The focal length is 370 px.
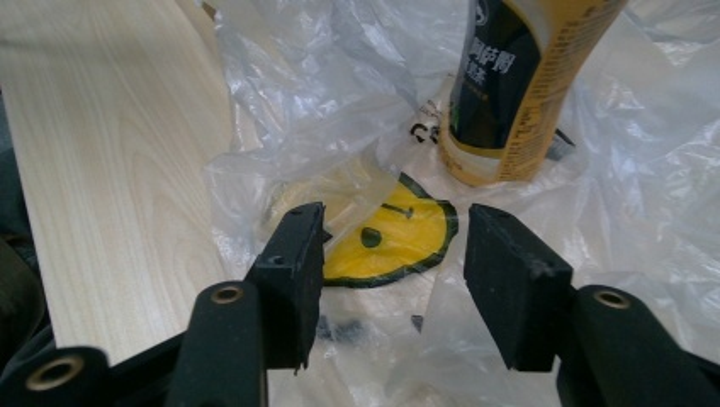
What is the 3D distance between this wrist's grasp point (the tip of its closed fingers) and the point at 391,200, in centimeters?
9.2

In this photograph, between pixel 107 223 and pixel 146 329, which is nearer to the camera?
pixel 146 329

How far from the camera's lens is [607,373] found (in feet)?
0.166

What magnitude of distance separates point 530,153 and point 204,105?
0.215 metres

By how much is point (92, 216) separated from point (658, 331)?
259mm

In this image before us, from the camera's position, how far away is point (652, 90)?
0.183 meters

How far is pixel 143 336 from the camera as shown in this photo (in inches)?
6.94

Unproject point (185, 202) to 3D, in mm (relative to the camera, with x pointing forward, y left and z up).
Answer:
(217, 102, 0)

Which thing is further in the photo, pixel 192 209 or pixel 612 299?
pixel 192 209

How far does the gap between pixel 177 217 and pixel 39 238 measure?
3.12 inches

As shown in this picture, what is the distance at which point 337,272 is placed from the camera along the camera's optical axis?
18.6cm

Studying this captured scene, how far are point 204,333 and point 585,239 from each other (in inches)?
6.95

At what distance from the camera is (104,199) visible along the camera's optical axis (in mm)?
223

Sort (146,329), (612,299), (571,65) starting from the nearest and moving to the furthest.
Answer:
(612,299) < (571,65) < (146,329)

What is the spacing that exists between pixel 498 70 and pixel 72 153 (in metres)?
0.267

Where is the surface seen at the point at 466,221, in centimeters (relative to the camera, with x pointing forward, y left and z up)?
(19.2, -5.6, -0.9)

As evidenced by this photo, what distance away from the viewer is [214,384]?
0.048 m

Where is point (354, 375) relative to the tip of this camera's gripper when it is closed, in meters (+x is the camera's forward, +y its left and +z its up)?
(0.048, 0.011, -0.068)

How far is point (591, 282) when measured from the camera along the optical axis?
16.5 centimetres

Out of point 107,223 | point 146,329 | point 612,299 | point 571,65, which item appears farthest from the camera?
point 107,223

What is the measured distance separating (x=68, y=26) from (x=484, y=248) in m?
0.416

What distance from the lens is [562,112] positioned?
196 millimetres

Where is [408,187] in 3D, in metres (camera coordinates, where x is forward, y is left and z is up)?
(0.208, -0.028, 0.009)

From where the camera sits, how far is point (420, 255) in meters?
0.187

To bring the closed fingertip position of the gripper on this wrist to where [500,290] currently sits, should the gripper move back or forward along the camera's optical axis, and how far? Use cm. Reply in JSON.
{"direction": "back", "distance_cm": 3.2}

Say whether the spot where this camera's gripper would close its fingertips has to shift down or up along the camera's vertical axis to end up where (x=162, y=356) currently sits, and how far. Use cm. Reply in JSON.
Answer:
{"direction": "down", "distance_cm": 2.0}

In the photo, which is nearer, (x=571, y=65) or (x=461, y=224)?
(x=571, y=65)
